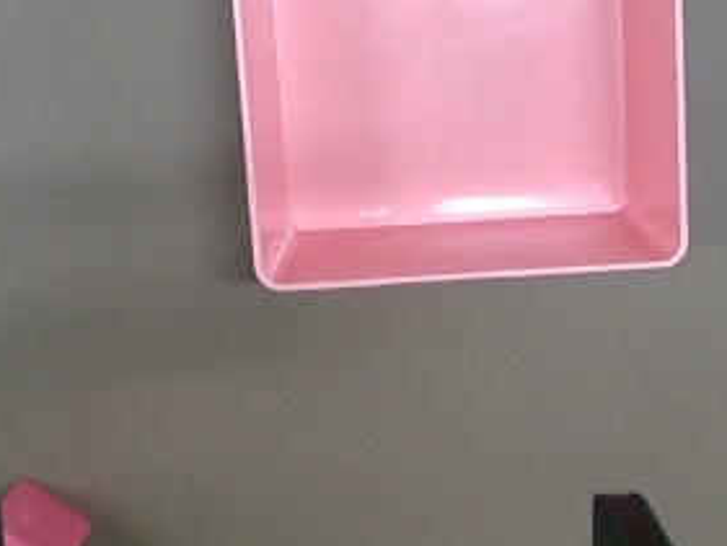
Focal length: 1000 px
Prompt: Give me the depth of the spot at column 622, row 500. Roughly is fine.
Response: roughly 15 cm

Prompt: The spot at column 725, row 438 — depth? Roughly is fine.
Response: roughly 69 cm

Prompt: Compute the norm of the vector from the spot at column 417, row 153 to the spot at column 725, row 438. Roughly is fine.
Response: roughly 28 cm

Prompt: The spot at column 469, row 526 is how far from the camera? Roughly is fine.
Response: roughly 71 cm

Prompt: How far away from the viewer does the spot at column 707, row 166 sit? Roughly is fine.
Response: roughly 63 cm

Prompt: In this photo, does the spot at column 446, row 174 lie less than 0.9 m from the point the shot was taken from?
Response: yes

